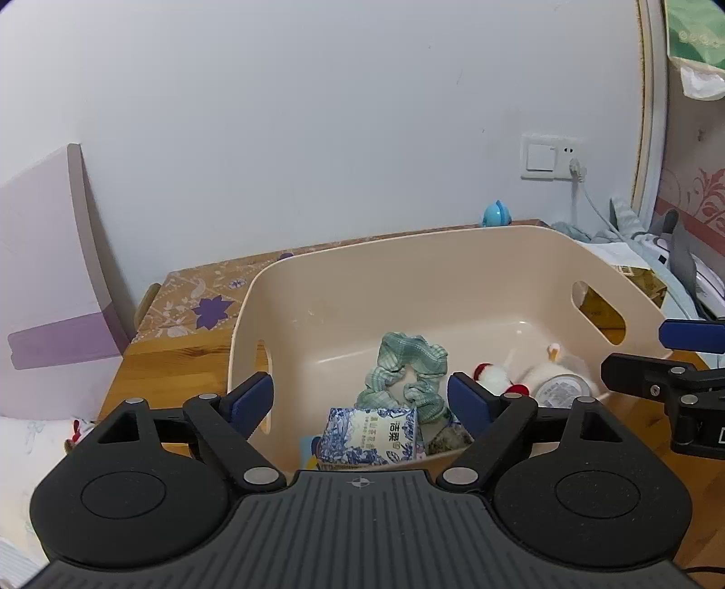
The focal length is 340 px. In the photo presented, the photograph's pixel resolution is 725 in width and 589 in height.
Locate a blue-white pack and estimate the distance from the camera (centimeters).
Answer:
[369, 435], 21.5 centimeters

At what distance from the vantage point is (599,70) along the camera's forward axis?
45.6 centimetres

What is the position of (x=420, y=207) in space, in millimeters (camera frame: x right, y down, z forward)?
(106, -159, 580)

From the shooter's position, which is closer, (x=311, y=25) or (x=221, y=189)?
(x=311, y=25)

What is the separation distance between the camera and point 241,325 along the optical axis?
0.713ft

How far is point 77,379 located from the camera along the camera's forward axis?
0.49 m

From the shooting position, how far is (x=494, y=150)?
0.54 m

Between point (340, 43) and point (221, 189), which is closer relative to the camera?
point (340, 43)

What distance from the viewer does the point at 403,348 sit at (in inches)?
10.79

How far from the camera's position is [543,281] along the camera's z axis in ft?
1.05

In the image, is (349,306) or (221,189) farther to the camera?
(221,189)

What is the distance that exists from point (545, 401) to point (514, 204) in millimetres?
493

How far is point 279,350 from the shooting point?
0.962 ft

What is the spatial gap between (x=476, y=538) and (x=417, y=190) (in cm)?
57.1

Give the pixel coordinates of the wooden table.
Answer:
[181,349]

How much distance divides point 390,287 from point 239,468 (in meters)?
0.27

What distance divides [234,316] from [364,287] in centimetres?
20.6

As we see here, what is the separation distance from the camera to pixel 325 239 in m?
0.58

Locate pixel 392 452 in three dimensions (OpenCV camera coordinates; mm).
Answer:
(21, 101, 202)
